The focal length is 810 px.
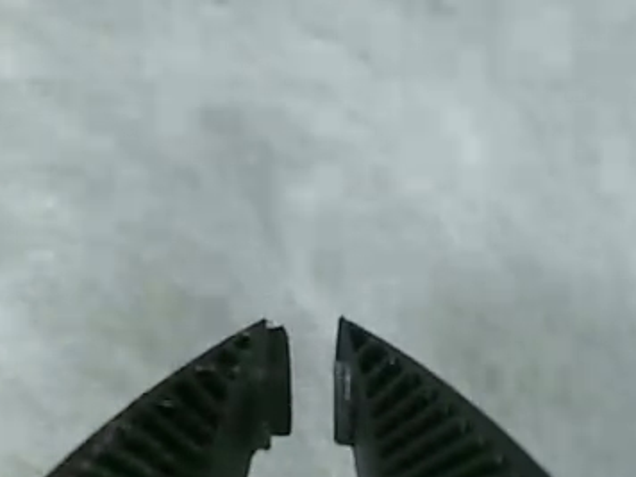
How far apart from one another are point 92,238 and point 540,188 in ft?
0.299

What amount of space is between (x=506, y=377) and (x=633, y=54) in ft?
0.244

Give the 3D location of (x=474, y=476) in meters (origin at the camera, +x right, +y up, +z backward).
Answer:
(0.019, -0.029, -0.098)

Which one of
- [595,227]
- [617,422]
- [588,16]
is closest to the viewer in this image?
[588,16]

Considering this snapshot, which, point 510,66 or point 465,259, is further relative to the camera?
point 465,259

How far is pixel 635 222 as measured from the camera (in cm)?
15.7

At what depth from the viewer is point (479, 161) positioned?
0.503ft

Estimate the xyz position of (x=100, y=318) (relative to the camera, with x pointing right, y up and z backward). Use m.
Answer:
(-0.048, -0.018, -0.179)

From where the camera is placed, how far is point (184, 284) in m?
0.173

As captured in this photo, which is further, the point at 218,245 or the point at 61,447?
the point at 61,447

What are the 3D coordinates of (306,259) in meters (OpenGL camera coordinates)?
(-0.002, -0.004, -0.168)

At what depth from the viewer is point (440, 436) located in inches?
4.19

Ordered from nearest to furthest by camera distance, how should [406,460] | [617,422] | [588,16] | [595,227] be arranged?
[406,460] < [588,16] < [595,227] < [617,422]

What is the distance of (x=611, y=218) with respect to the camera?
0.516ft

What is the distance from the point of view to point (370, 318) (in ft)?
0.570

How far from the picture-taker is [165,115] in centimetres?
15.5

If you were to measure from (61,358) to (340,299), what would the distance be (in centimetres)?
6.6

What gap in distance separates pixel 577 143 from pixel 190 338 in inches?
3.59

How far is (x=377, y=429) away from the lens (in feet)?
0.357

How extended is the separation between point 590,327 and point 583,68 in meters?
0.057

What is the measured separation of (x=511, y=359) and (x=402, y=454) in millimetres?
79

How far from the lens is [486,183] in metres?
0.156

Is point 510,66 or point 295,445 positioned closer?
point 510,66
